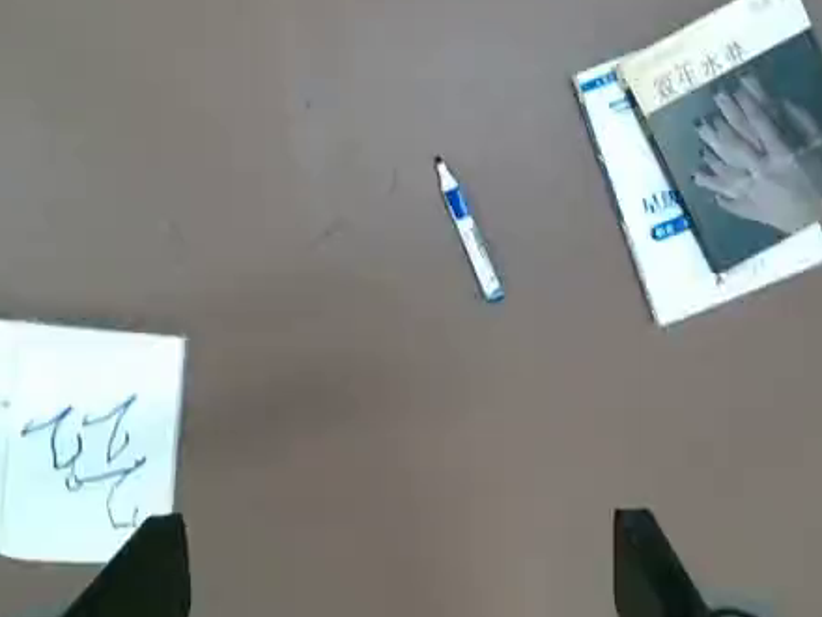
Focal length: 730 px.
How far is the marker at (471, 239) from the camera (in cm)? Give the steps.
Physical size ≈ 13.6 cm
Edge pixels: (439, 158), (496, 300)
Size in the image = √((496 − 439)² + (300 − 158)²) = 153 px
Depth = focal length × physical size ÷ size in the image = 730 × 13.6 ÷ 153 = 64.9 cm
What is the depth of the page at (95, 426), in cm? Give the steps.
Physical size ≈ 21.2 cm
Edge pixels: (83, 562), (104, 331)
Size in the image = √((104 − 83)² + (562 − 331)²) = 232 px
Depth = focal length × physical size ÷ size in the image = 730 × 21.2 ÷ 232 = 66.7 cm
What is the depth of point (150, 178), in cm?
61.7
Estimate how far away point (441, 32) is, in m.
0.62
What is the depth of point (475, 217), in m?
0.64
